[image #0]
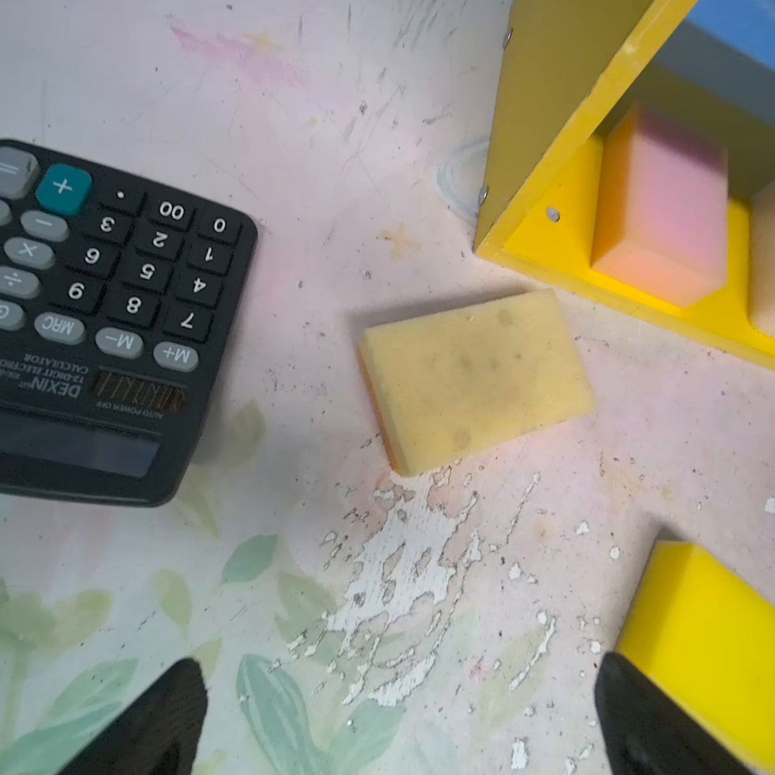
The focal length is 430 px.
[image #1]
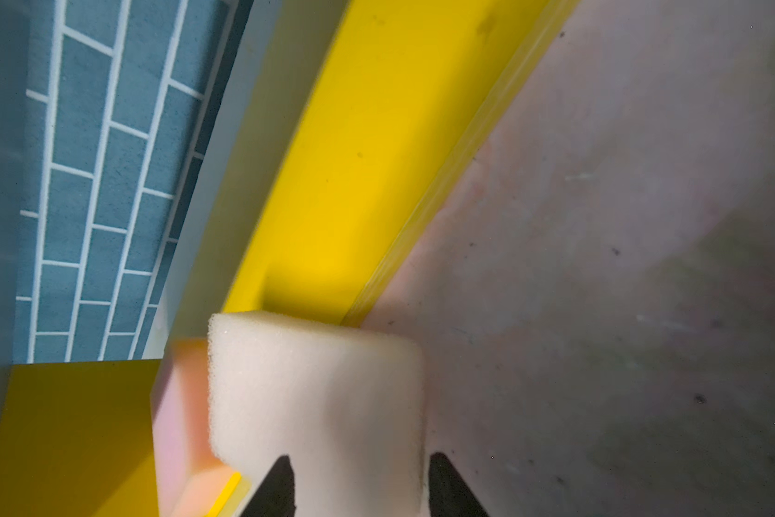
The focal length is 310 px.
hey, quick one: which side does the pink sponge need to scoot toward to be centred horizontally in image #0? Left
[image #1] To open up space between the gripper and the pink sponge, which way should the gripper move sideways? Right
